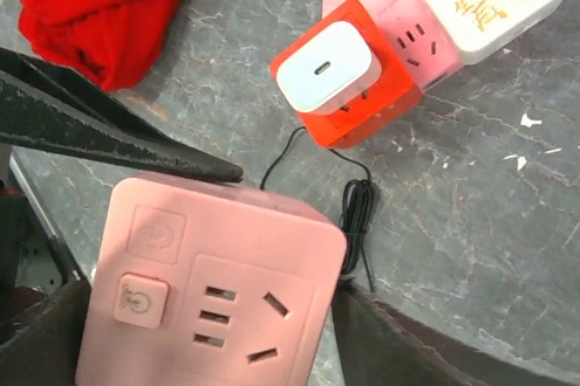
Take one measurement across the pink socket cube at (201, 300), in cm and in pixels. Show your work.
Physical span ≈ 5.8 cm
Edge pixels: (93, 276), (323, 327)
Apparent span = √((323 − 93)² + (327 − 276)²) = 236 px
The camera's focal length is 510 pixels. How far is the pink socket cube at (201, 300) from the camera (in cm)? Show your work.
Distance from the camera = focal length × physical span / apparent span = 510 × 5.8 / 236 = 12.5 cm
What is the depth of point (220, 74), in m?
0.419
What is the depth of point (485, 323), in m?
0.309
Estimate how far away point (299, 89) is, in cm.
23.9
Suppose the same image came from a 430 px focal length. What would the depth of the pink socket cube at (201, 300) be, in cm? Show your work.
Distance from the camera = focal length × physical span / apparent span = 430 × 5.8 / 236 = 10.6 cm
